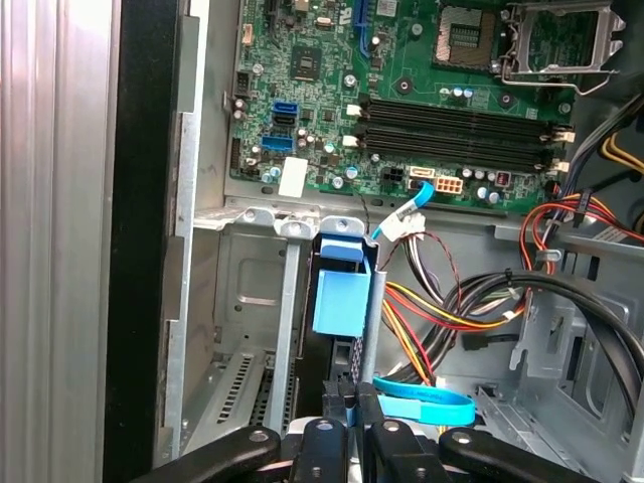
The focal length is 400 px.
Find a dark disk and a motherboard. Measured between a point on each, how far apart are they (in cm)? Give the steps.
Dark disk: pixel (404, 85), depth ≈ 28.1 cm
Motherboard: pixel (378, 96), depth ≈ 28.2 cm
Gap in the image plane ≈ 1.9 cm
Depth gap = 28.2 − 28.1 = 0.1 cm
Total distance = √(gap in the image plane² + depth gap²) = √(1.9² + 0.1²) = 1.9 cm
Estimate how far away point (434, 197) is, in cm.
29.5
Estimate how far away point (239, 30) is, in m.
0.27
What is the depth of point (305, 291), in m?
0.16
